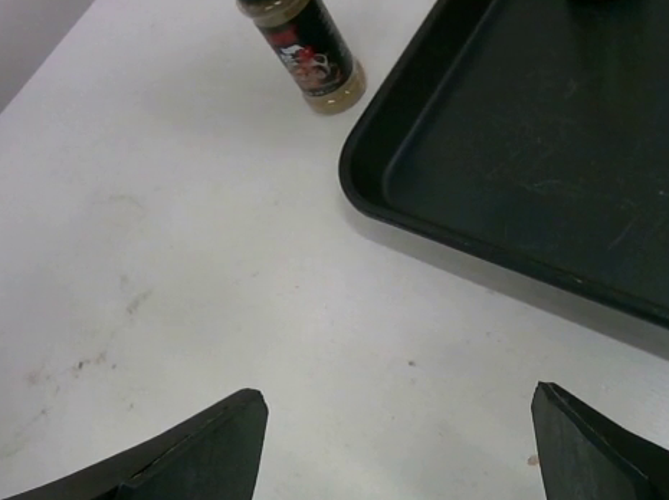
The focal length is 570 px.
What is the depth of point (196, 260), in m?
0.333
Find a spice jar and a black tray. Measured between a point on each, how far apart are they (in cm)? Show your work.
Spice jar: at (285, 7), depth ≈ 27.7 cm
Black tray: at (655, 151), depth ≈ 25.9 cm
Offset in the image plane ≈ 19.1 cm
Depth offset = 27.7 − 25.9 = 1.8 cm
Total distance = √(offset in the image plane² + depth offset²) = √(19.1² + 1.8²) = 19.2 cm
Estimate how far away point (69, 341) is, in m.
0.345
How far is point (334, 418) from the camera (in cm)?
26.5
